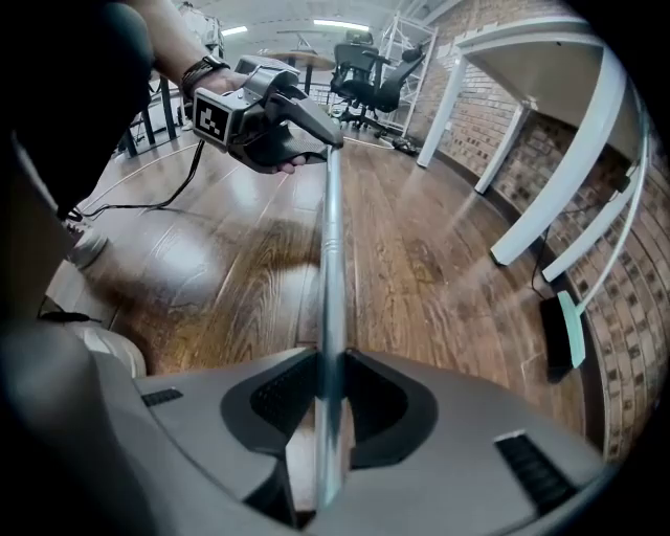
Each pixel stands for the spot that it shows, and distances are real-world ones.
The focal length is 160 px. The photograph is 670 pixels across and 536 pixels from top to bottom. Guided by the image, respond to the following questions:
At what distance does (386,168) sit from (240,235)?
0.596 meters

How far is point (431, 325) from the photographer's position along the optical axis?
0.183m

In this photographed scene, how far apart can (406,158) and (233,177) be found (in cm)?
91.8

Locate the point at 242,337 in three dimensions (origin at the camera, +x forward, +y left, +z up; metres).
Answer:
(0.142, 0.098, -0.075)

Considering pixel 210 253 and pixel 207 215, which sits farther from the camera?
pixel 207 215

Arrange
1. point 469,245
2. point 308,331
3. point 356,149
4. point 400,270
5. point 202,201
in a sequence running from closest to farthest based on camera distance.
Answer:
1. point 308,331
2. point 400,270
3. point 202,201
4. point 469,245
5. point 356,149

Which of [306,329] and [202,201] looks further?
[202,201]

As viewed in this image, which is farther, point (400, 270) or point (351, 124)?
point (351, 124)

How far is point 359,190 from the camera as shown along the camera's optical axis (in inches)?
14.61

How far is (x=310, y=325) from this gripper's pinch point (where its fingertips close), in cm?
6.2

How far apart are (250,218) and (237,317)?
0.578 ft

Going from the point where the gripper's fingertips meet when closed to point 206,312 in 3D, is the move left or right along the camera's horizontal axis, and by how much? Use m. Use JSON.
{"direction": "left", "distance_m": 0.142}

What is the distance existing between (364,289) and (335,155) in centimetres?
17.5

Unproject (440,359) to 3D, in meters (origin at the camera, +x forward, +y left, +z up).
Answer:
(0.156, -0.129, -0.115)

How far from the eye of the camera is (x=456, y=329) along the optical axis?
18.4 cm

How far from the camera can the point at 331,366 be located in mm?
95

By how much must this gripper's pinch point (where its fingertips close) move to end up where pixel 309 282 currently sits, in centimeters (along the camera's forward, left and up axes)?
(9.0, 2.6, 3.3)

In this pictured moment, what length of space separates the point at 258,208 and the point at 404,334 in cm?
31.4

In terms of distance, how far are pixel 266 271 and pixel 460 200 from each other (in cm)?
76.0

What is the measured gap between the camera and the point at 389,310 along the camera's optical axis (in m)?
0.188

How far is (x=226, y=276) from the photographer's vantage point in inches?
7.06

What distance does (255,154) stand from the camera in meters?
0.159

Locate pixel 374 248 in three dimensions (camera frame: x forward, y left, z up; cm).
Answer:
(25.0, -6.3, 2.9)

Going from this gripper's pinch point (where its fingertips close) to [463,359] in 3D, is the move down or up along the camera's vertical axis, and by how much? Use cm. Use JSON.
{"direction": "down", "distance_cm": 7.3}

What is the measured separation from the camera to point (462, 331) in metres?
0.184

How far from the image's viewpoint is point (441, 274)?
24.2 centimetres

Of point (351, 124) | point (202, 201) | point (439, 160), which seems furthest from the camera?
point (351, 124)
